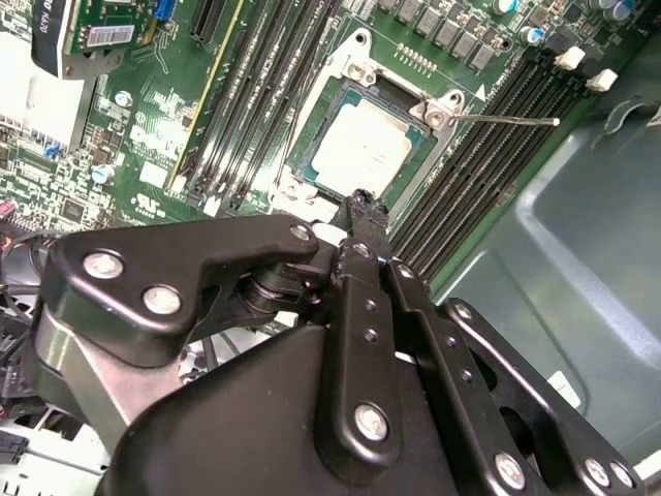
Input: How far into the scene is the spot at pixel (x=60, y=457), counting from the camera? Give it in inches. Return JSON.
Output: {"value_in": 9.0}
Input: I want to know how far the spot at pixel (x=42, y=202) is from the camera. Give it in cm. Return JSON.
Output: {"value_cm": 23.9}
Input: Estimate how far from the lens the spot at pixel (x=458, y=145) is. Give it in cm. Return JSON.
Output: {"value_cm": 21.9}
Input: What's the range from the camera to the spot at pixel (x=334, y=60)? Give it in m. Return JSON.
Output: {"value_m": 0.198}
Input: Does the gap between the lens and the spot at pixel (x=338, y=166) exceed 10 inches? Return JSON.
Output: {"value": false}
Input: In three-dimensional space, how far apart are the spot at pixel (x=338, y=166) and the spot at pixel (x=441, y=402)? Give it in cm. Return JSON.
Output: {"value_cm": 15.6}
